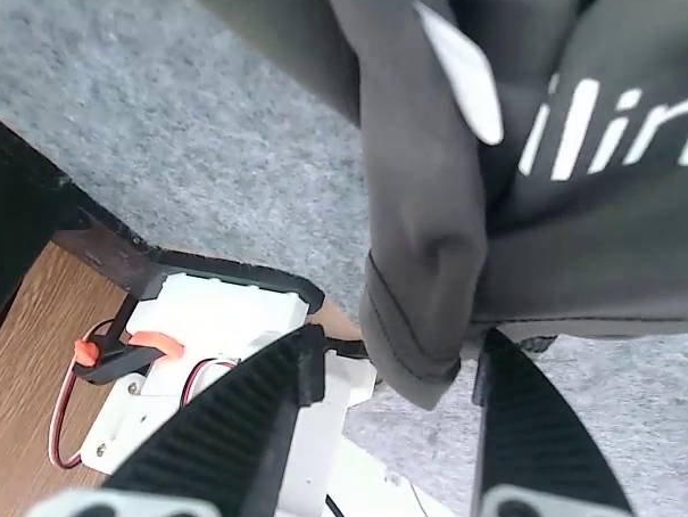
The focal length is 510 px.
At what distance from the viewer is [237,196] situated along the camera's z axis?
0.159m

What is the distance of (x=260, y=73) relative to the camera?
0.390 feet

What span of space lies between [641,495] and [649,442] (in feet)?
0.319

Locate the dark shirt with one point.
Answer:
(441,211)

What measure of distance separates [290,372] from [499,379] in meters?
0.046

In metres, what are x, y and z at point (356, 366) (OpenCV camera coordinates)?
(0.006, 0.048, 0.230)

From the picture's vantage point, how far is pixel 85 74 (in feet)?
0.436

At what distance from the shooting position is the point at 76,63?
0.131 metres

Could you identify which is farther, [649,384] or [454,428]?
[454,428]

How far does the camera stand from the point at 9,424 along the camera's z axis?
0.296m

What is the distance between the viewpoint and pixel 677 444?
0.759ft

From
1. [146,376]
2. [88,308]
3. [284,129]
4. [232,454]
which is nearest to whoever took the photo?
[232,454]

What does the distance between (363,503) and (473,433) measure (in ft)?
0.523

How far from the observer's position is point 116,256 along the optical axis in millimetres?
206

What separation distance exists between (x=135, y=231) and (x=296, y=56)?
117 millimetres

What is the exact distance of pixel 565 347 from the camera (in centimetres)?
18.5

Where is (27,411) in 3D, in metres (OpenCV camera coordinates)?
(-0.183, 0.088, 0.303)

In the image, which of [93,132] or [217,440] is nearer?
[217,440]
